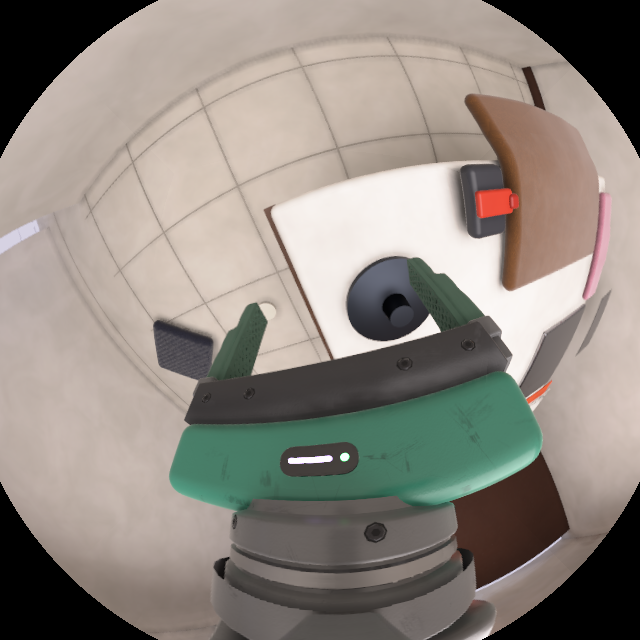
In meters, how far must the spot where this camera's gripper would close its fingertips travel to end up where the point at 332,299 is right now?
0.237

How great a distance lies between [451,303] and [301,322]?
4.060ft

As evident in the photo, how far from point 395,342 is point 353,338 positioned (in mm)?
101

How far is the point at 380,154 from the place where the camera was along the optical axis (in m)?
0.789

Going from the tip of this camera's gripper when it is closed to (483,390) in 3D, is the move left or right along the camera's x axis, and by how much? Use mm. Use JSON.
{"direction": "right", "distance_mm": 31}

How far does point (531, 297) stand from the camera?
0.415m

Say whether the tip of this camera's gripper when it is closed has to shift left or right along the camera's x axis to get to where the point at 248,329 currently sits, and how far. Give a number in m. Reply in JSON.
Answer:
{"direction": "left", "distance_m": 0.055}

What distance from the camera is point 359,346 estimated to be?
0.458m

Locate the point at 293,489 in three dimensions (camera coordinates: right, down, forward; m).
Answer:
(-0.006, 0.038, 0.038)

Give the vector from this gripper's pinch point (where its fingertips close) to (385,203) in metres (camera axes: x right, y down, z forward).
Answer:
(0.093, -0.162, 0.142)

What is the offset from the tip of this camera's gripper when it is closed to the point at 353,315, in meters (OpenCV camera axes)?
(0.053, 0.012, 0.242)

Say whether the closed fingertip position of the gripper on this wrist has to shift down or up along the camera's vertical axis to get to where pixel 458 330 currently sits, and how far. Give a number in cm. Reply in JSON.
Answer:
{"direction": "down", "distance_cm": 2.3}

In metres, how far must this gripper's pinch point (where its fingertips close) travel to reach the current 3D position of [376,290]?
0.234

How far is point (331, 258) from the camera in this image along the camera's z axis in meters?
0.343

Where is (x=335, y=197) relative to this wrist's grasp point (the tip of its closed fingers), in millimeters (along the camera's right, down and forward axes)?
(14, -162, 135)

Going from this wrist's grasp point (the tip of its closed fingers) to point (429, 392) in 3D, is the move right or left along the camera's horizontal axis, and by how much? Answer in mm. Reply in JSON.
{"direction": "right", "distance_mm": 19}

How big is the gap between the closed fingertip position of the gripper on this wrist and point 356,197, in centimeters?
21.8

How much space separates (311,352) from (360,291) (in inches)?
44.99

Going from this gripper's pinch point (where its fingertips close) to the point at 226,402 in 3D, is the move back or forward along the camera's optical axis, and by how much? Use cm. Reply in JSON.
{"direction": "back", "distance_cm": 8.4}

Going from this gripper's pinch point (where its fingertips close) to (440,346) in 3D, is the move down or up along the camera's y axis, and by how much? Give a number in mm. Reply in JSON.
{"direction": "down", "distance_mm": 28}
